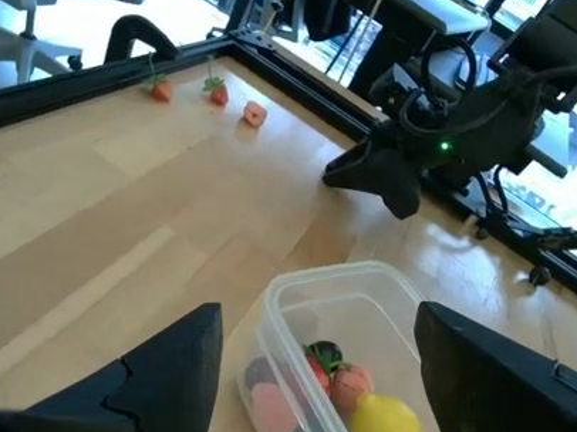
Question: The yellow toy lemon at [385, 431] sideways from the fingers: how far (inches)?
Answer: 2.5 inches right

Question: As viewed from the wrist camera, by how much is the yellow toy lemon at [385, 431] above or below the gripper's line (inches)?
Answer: 5.8 inches down

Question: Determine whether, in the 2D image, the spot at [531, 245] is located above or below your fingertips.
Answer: above

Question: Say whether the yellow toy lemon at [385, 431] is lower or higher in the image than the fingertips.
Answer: lower

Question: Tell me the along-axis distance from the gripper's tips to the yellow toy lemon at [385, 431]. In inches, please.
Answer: 5.0 inches

